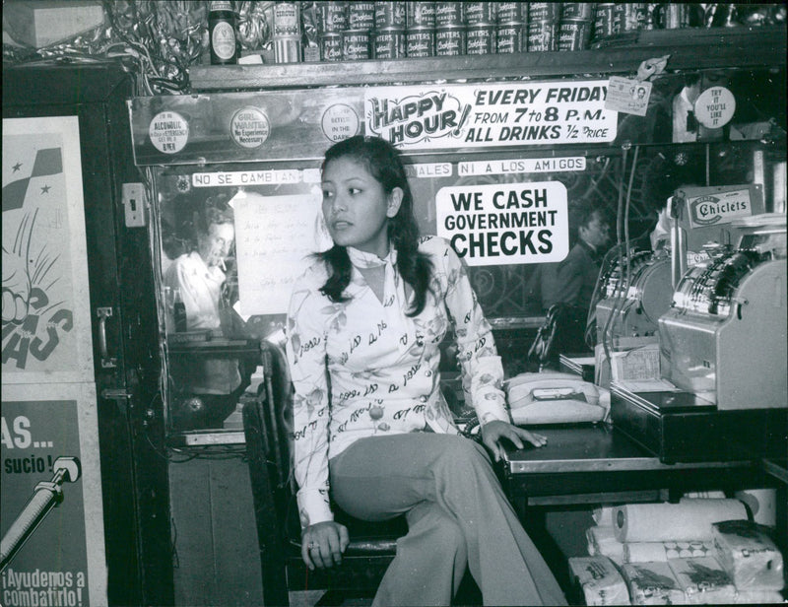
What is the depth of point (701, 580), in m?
2.35
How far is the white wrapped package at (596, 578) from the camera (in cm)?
241.4
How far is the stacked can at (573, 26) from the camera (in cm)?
282.8
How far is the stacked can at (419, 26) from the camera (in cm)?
284.4
